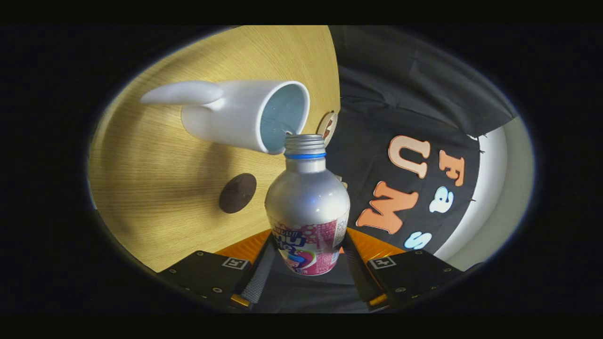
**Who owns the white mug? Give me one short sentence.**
I can't tell from the photo who owns the white mug.

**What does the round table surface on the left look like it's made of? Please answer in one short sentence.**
It appears to be made of light-coloured wood or a wood-look laminate.

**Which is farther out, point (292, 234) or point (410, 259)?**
Point (292, 234).

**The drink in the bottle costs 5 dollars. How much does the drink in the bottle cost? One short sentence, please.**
The drink in the bottle costs 5 dollars.

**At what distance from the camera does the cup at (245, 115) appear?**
About 8.3 cm.

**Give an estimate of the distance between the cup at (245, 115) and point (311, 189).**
About 6.9 cm.

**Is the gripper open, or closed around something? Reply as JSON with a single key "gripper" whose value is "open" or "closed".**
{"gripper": "closed"}

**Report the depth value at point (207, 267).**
About 5.7 cm.

